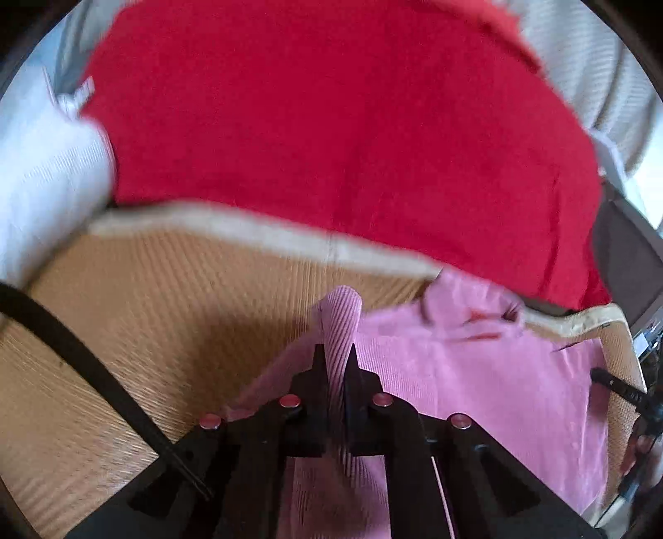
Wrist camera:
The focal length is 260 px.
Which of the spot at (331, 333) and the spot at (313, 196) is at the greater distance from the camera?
the spot at (313, 196)
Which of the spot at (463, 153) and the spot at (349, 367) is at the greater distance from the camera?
the spot at (463, 153)
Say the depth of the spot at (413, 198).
~0.342 m
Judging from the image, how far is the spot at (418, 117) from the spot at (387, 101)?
~0.052 m
